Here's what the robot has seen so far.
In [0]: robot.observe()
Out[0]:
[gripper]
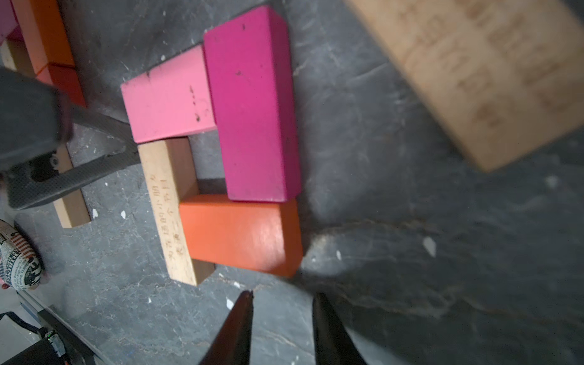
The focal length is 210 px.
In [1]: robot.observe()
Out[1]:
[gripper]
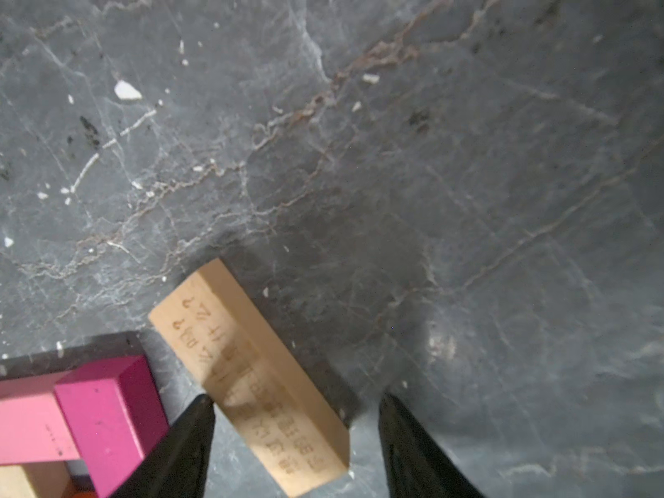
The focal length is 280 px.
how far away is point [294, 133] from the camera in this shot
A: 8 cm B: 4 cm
A
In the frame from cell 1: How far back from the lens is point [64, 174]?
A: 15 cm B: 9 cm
B
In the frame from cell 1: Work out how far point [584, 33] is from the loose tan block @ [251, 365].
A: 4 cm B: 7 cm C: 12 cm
C
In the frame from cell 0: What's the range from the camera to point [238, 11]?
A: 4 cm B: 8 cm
B
